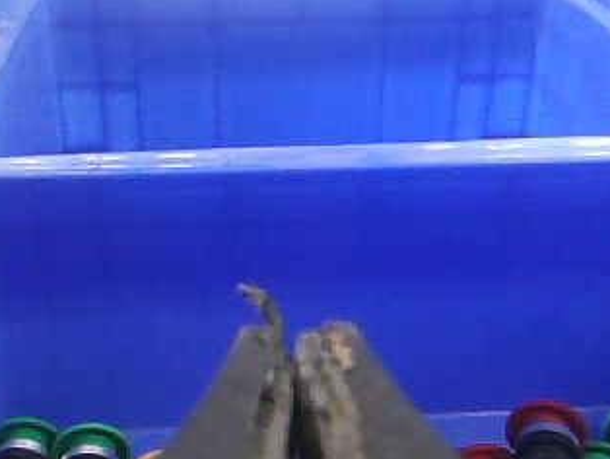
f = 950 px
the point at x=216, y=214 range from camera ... 0.459m
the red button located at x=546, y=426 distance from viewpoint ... 0.450m
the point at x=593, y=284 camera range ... 0.503m
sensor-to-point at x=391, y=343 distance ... 0.508m
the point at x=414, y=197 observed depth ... 0.465m
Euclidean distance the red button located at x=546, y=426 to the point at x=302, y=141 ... 0.408m
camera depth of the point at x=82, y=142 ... 0.772m
